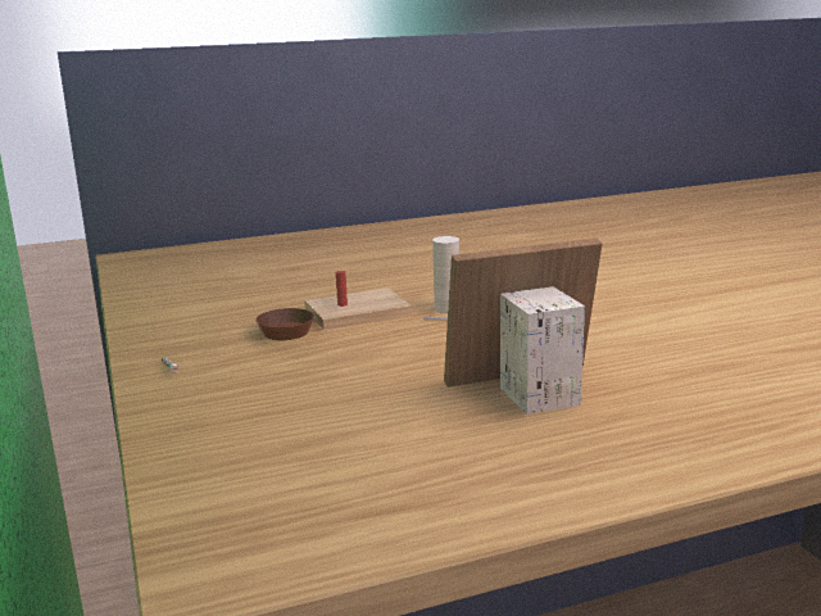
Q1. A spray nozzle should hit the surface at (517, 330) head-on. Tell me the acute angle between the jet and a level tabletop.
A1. Roughly 0°.

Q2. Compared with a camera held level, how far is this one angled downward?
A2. Roughly 19°.

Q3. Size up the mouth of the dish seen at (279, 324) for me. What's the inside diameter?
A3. Roughly 6 centimeters.

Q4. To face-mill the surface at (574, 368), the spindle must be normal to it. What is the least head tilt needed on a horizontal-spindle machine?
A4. Roughly 0°.

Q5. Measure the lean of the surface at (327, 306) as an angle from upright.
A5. Roughly 90°.

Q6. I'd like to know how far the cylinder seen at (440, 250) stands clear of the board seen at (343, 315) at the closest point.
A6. Roughly 3 centimeters.

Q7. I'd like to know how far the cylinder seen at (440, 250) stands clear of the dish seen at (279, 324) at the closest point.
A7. Roughly 14 centimeters.

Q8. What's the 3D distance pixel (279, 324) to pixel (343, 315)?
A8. Roughly 7 centimeters.

